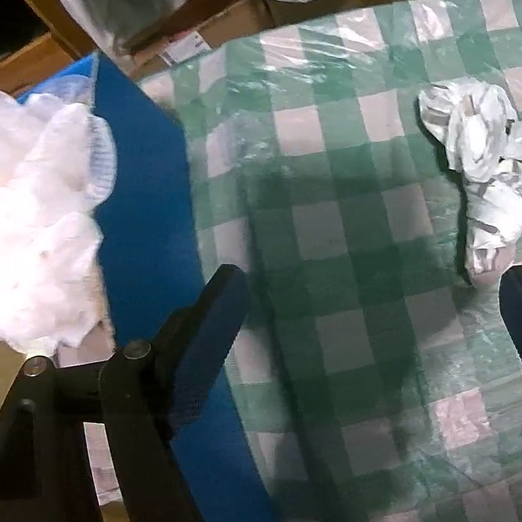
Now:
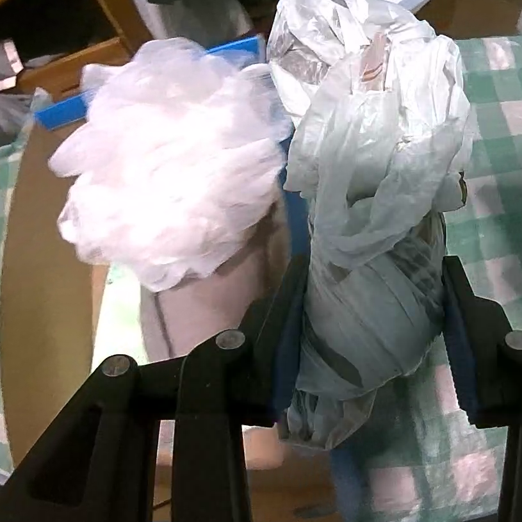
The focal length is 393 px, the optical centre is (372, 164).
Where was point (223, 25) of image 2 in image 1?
[155, 3]
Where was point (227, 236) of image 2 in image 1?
[78, 308]
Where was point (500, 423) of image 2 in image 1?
on the gripper
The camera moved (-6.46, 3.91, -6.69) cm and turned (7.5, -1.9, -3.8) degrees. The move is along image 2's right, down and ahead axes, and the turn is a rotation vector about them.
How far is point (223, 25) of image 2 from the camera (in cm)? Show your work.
In image 1: (155, 3)
Lens distortion: too large to triangulate
Depth: about 75.0 cm
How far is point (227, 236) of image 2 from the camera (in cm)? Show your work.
In image 1: (78, 308)
Lens distortion: too large to triangulate
Depth: about 20.8 cm
